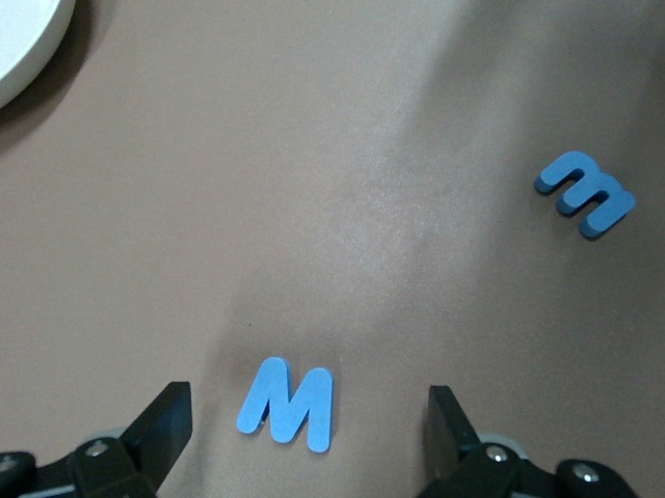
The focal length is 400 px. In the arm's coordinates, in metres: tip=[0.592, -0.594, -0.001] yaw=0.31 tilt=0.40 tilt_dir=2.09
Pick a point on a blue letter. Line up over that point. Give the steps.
Blue letter: pixel (268, 394)
Going straight down, the gripper lands at: (310, 405)
Gap right in the picture ≈ -0.016 m
Gap up in the picture ≈ 0.004 m
Picture right, in the arm's axes = (cos(yaw), sin(yaw)) = (cos(0.31), sin(0.31)) = (0.952, 0.305)
Picture up, in the arm's axes = (-sin(yaw), cos(yaw)) = (-0.305, 0.952)
Move = gap right * picture right + gap up * picture up = -0.016 * (0.952, 0.305) + 0.004 * (-0.305, 0.952) = (-0.016, -0.001) m
New position = tip + move = (0.592, -0.594) + (-0.016, -0.001) = (0.576, -0.595) m
Length of the move = sqrt((-0.016)^2 + (-0.001)^2) = 0.016 m
Lined up before moving (within 0.02 m)? 0.016 < 0.02, so yes
